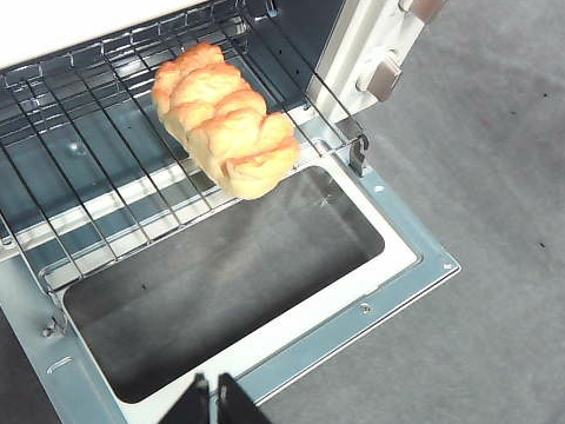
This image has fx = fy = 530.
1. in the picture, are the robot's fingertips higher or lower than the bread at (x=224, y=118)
Lower
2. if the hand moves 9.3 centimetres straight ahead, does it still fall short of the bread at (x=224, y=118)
Yes
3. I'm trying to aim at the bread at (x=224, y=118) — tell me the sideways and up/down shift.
Right 0.6 centimetres, then up 4.1 centimetres
